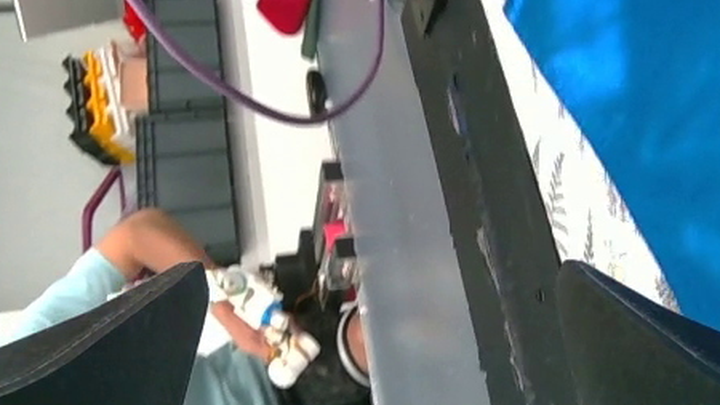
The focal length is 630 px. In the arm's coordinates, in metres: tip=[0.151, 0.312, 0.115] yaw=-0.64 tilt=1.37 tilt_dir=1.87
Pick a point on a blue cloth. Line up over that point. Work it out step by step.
Blue cloth: pixel (703, 0)
Going straight down, the gripper lands at: (715, 241)
Offset right in the image: about -0.016 m
Offset up in the image: about 0.063 m
Image right, in the arm's axes = (cos(yaw), sin(yaw)) = (cos(-0.64), sin(-0.64)) = (0.802, -0.597)
Image up, in the arm's axes = (-sin(yaw), cos(yaw)) = (0.597, 0.802)
Move = offset right * image right + offset up * image up = -0.016 * (0.802, -0.597) + 0.063 * (0.597, 0.802) = (0.025, 0.060) m
Target = tip + move = (0.151, 0.312) + (0.025, 0.060) = (0.176, 0.372) m
Length of the move = sqrt(0.025^2 + 0.060^2) = 0.065 m
Lined up before the move (within 0.02 m)? 0.065 >= 0.02, so no
